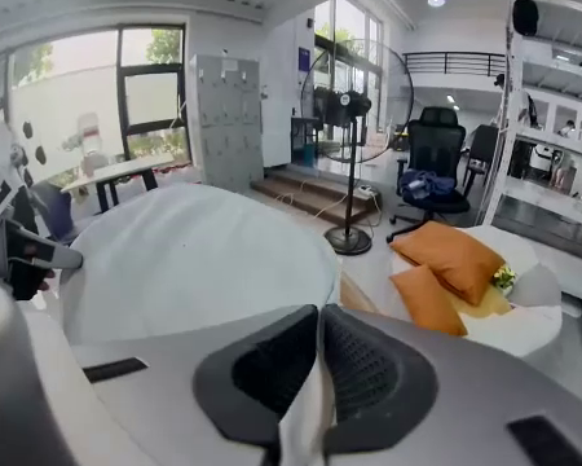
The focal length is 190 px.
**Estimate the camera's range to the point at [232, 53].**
~2.43 metres

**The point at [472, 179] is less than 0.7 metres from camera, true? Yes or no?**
No

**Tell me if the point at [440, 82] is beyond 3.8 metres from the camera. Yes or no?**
Yes

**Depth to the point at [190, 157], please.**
~3.17 metres

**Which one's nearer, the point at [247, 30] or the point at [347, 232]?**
The point at [347, 232]

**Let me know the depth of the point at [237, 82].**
~2.34 metres

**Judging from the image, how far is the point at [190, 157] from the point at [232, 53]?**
~1.87 metres

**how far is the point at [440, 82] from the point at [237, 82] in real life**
~7.79 metres

